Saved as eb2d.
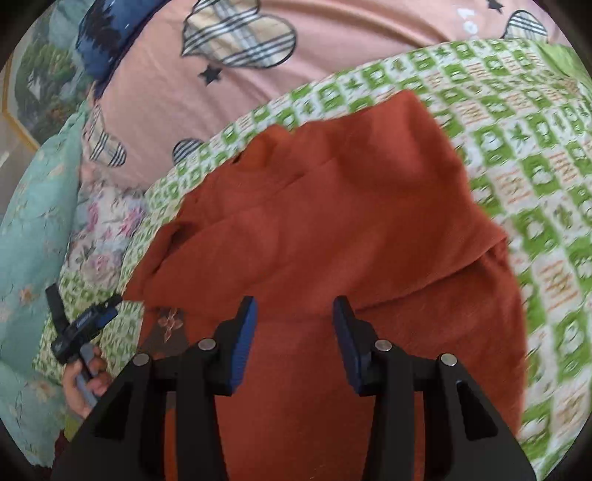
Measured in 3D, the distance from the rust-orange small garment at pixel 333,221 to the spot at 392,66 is 25.9 centimetres.
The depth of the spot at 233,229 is 29.1 centimetres.
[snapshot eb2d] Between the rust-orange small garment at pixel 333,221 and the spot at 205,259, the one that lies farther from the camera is the spot at 205,259.
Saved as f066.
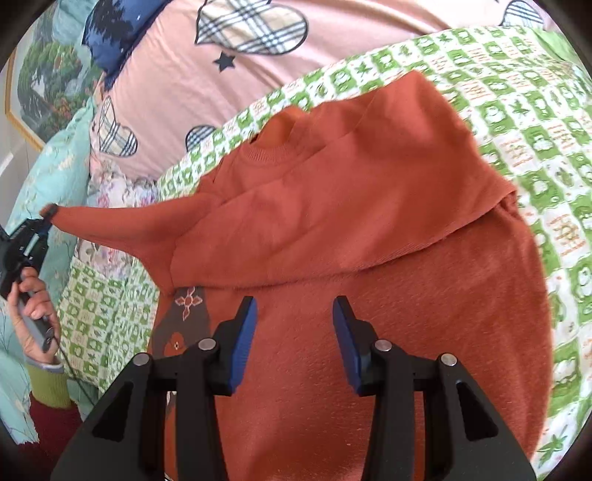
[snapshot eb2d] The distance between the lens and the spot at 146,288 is 30.8 centimetres.
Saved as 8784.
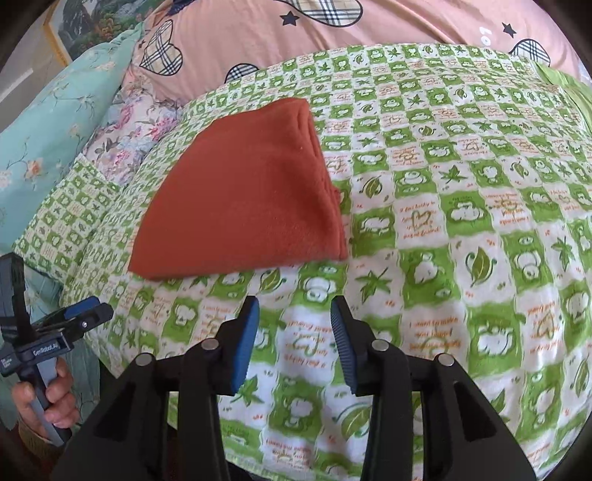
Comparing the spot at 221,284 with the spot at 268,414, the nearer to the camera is the spot at 268,414.
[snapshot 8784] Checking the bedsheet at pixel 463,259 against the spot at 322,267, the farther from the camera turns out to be the spot at 322,267.
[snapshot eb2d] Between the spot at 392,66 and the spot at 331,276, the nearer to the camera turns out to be the spot at 331,276.
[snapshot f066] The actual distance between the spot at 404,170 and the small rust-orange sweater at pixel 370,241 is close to 7.7 centimetres.
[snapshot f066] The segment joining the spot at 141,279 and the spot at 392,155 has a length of 55.9 centimetres.
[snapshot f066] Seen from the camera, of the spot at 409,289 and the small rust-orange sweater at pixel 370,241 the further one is the small rust-orange sweater at pixel 370,241.
